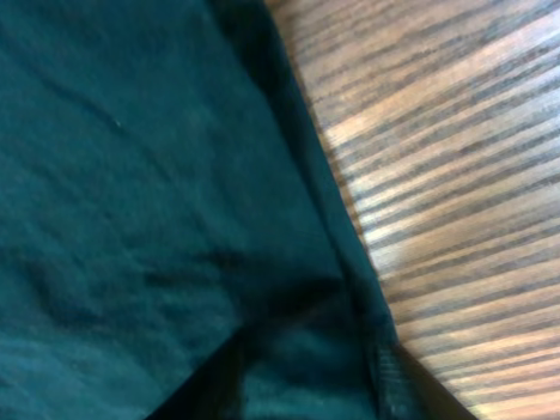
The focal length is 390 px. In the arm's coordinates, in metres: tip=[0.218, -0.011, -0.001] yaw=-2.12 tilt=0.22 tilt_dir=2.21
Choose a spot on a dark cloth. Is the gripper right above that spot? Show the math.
Dark cloth: pixel (157, 273)
Where the gripper would land: (322, 318)
Offset right in the image: about -0.044 m
Offset up in the image: about 0.011 m
Image right, in the arm's axes = (cos(yaw), sin(yaw)) = (cos(-2.12), sin(-2.12)) = (-0.522, -0.853)
Image up, in the arm's axes = (-sin(yaw), cos(yaw)) = (0.853, -0.522)
Move = offset right * image right + offset up * image up = -0.044 * (-0.522, -0.853) + 0.011 * (0.853, -0.522) = (0.032, 0.032) m
Target = tip + move = (0.218, -0.011) + (0.032, 0.032) = (0.250, 0.021) m
Distance to move = sqrt(0.032^2 + 0.032^2) = 0.045 m
Lined up (within 0.02 m)? 0.045 >= 0.02, so no
